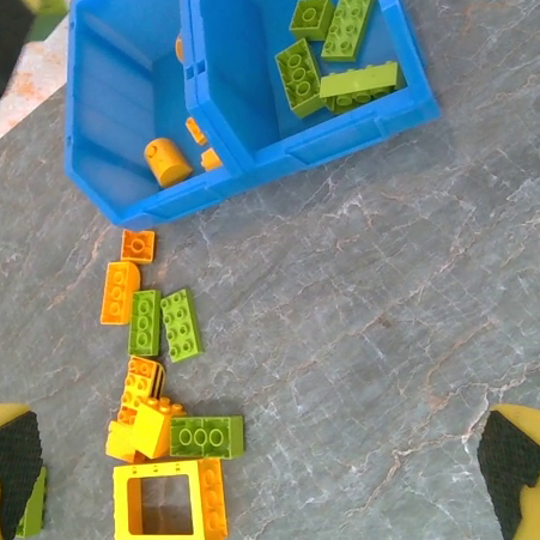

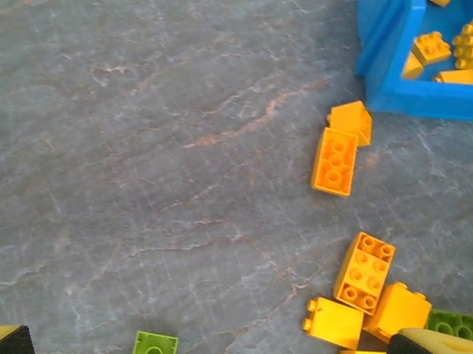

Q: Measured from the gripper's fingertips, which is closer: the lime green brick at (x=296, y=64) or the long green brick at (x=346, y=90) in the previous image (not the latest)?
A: The long green brick.
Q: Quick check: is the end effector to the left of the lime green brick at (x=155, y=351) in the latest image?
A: No.
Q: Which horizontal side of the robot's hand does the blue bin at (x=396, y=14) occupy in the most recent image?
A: Right.
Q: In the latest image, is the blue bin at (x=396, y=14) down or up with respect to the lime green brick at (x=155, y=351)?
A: Up.
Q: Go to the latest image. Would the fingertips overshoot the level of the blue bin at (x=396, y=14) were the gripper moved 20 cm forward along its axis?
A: No.
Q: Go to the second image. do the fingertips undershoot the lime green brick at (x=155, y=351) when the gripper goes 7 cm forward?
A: Yes.
